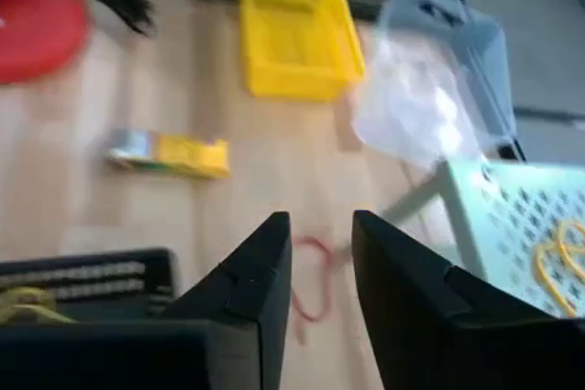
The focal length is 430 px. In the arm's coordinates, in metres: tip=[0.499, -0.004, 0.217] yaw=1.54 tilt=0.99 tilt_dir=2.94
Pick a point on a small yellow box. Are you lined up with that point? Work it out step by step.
Small yellow box: pixel (301, 51)
Going straight down, the gripper lands at: (218, 373)
Offset right in the picture ≈ 0.058 m
Offset up in the picture ≈ 0.327 m
Picture right, in the arm's axes = (cos(yaw), sin(yaw)) = (cos(1.54), sin(1.54)) = (0.031, 1.000)
Picture up, in the arm's axes = (-sin(yaw), cos(yaw)) = (-1.000, 0.031)
Move = offset right × picture right + offset up × picture up = 0.058 × (0.031, 1.000) + 0.327 × (-1.000, 0.031) = (-0.325, 0.068) m
New position = tip + move = (0.499, -0.004) + (-0.325, 0.068) = (0.174, 0.064) m
Distance to move = √((-0.325)² + 0.068²) = 0.332 m
Lined up (within 0.02 m)? 0.332 ≥ 0.02, so no
